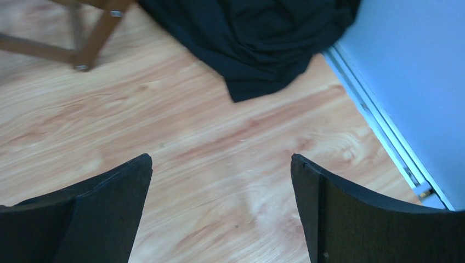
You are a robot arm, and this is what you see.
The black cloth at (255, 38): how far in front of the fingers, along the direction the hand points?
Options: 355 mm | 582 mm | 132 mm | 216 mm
216 mm
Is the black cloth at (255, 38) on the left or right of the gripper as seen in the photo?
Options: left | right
right
